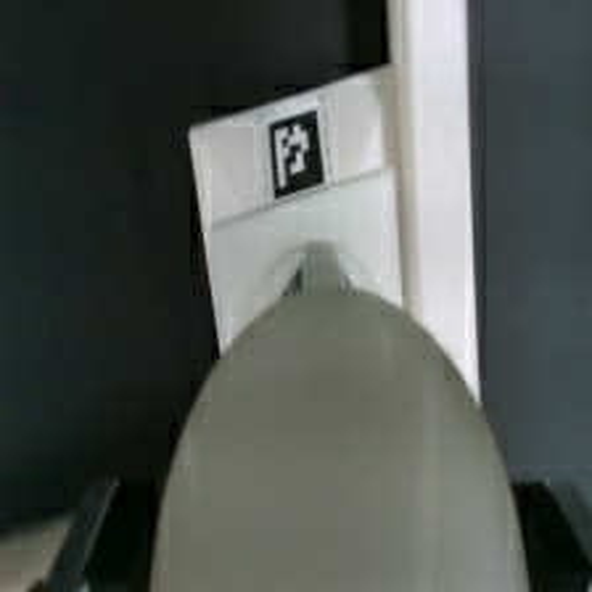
Input: How far is the surface at (363, 514) to the bulb at (331, 424)? Measure in cm. A rough figure will do.
Output: 1 centimetre.
Input: How far is the surface at (149, 347) to the surface at (228, 146)? Measure in cm. A rough figure will do.
Output: 7 centimetres.
Input: How far is the surface at (558, 381) to the surface at (387, 445)? Measure in cm. A rough figure will do.
Output: 18 centimetres.
Input: How far is the surface at (112, 384) to the surface at (437, 492)? Measure in cm. A rough figure will do.
Output: 17 centimetres.
Input: Please report the distance between the lens and the bulb at (331, 424). Measure in cm. A rough figure will do.
Output: 7 centimetres.
Input: Tell me: the surface at (112, 384) or the surface at (228, 146), which is nearer the camera?
Output: The surface at (228, 146).
Input: Estimate depth: the surface at (363, 514). Measure in cm. A rough figure will do.
Output: 6 centimetres.
